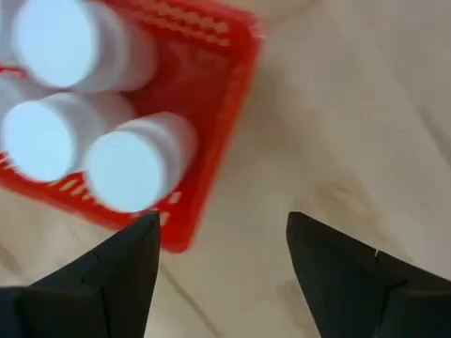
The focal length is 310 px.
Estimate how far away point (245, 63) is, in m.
0.136
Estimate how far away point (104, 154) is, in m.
0.128
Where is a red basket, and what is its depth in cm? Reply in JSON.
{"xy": [208, 36], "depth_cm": 16.4}
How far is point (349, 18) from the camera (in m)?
0.169
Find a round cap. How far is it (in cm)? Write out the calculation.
Position in the image: (126, 163)
Edge pixels: (122, 130), (131, 212)
Size in the image = √((131 - 122)² + (212 - 130)²) = 82 px
Actual size ≈ 3.7 cm
Distance from the camera = focal length × actual size / size in the image = 310 × 3.7 / 82 = 14.0 cm
